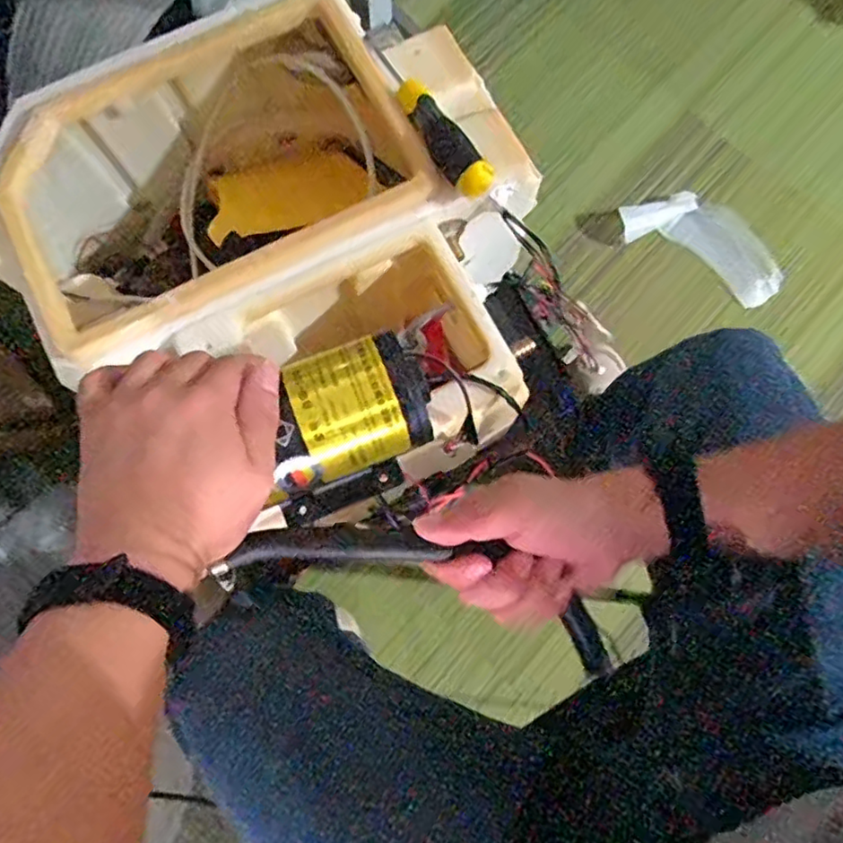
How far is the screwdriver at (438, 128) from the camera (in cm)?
46.0
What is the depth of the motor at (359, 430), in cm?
38.0
